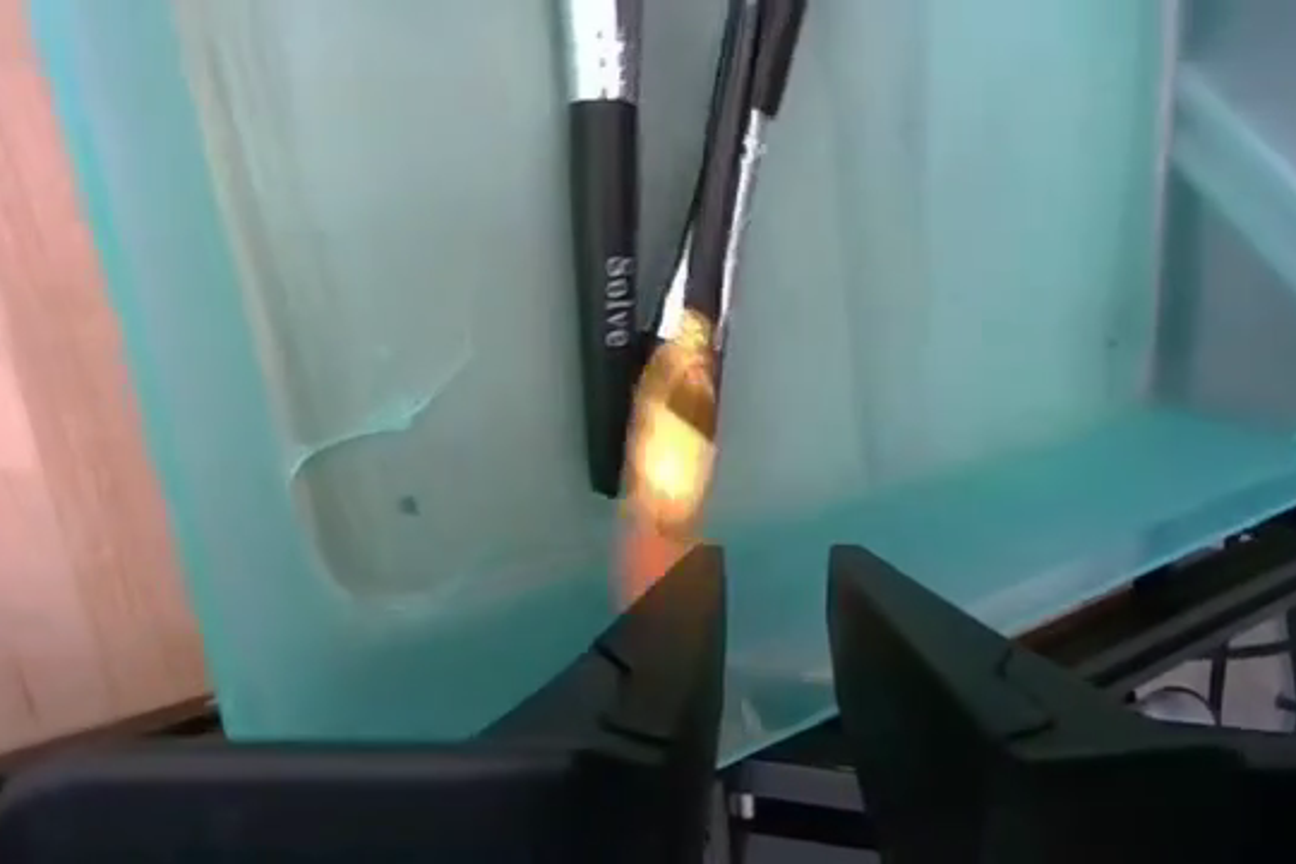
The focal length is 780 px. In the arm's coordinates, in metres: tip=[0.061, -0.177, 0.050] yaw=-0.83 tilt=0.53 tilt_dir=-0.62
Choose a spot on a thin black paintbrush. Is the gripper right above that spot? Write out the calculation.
Thin black paintbrush: at (603, 382)
Where the gripper would land: (638, 485)
Offset right in the picture ≈ -0.005 m
Offset up in the picture ≈ 0.020 m
Picture right, in the arm's axes = (cos(yaw), sin(yaw)) = (cos(-0.83), sin(-0.83)) = (0.675, -0.738)
Picture up, in the arm's axes = (-sin(yaw), cos(yaw)) = (0.738, 0.675)
Move = offset right × picture right + offset up × picture up = -0.005 × (0.675, -0.738) + 0.020 × (0.738, 0.675) = (0.011, 0.017) m
New position = tip + move = (0.061, -0.177) + (0.011, 0.017) = (0.072, -0.160) m
Length of the move = √(0.011² + 0.017²) = 0.02025 m
Lined up (within 0.02 m)? 0.02025 ≥ 0.02, so no
